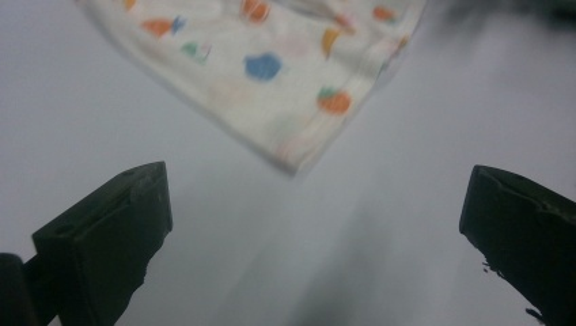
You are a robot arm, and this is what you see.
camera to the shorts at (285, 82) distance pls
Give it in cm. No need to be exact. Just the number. 21
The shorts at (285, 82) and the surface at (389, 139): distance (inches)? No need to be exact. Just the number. 3
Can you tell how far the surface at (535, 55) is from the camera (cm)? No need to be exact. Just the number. 26
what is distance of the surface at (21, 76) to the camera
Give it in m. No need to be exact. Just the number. 0.19
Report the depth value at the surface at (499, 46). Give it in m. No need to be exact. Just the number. 0.27
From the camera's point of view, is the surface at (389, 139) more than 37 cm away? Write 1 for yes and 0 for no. 0
